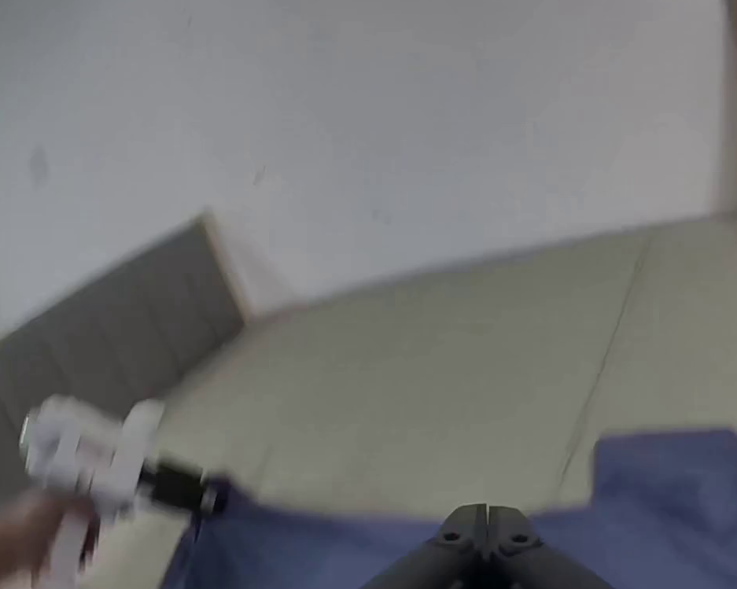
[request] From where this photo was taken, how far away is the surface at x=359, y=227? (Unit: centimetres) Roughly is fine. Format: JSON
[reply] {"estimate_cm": 122}
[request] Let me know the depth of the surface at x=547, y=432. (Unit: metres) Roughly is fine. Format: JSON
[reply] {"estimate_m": 0.42}
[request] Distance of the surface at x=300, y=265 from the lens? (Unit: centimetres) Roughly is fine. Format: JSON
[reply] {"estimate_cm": 136}
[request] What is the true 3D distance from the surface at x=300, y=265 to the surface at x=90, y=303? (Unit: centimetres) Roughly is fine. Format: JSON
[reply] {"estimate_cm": 62}
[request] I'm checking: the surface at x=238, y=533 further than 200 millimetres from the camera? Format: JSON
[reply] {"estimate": true}
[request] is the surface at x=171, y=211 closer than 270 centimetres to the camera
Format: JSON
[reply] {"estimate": true}
